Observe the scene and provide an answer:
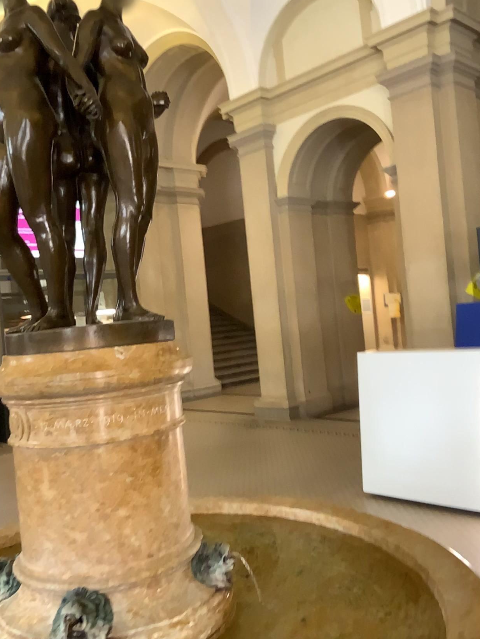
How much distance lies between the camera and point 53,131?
5.22 ft

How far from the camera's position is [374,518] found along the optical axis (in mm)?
2203

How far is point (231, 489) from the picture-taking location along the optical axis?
4821 mm

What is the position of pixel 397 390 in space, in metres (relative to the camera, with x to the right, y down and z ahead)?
(1.19, 0.54, 4.70)

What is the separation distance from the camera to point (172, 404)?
162cm

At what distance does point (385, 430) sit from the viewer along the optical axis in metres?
4.78

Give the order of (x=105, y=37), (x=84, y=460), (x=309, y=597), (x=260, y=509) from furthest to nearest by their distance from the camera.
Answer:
(x=260, y=509), (x=309, y=597), (x=105, y=37), (x=84, y=460)

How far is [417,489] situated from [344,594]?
2986 millimetres

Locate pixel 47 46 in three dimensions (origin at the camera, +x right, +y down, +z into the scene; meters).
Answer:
(-0.48, -0.68, 1.54)

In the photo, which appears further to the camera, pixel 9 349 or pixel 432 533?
pixel 432 533

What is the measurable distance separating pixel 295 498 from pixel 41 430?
1332mm

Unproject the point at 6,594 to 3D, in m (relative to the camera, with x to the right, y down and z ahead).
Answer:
(-0.62, 0.73, 1.65)

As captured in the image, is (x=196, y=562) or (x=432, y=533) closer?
(x=196, y=562)

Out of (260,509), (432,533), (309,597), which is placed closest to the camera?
(309,597)

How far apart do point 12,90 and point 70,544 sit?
1.10 meters

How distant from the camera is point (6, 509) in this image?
2581 mm

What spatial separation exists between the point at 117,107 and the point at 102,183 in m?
0.20

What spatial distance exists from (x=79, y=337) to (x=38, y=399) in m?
0.17

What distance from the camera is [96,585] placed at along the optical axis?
1485mm

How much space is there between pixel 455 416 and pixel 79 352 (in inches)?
139

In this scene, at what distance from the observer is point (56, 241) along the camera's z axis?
5.19 feet

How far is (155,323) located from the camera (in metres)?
1.59

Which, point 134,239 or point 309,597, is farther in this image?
point 309,597
